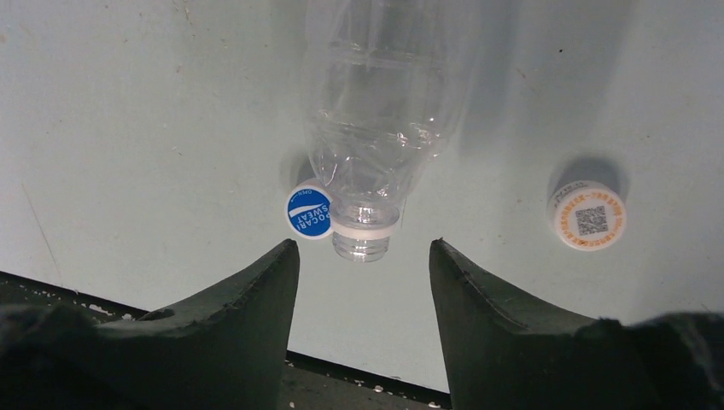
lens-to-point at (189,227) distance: 22.3 centimetres
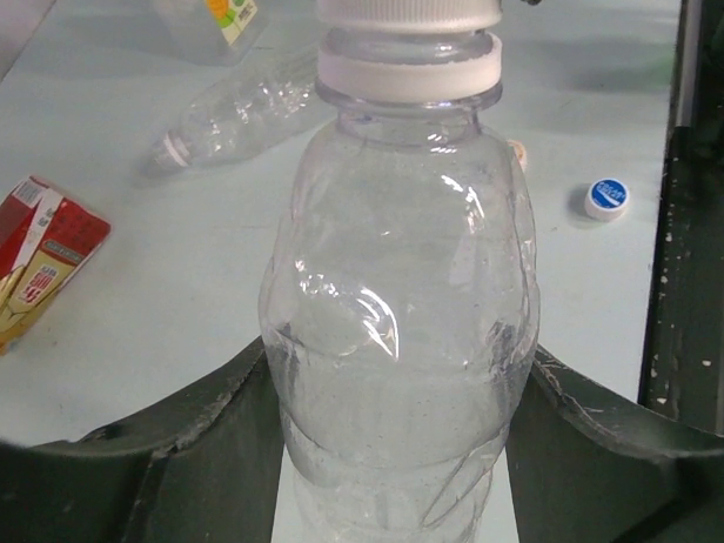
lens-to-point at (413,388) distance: 9.1 centimetres
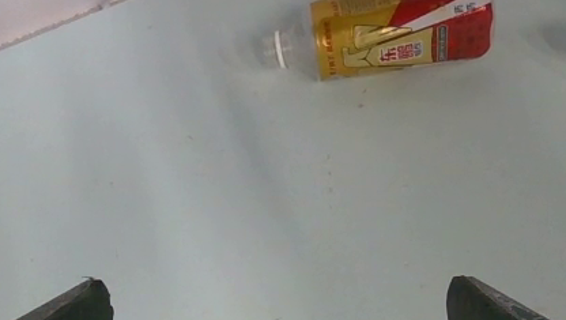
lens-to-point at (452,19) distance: 45.2 centimetres
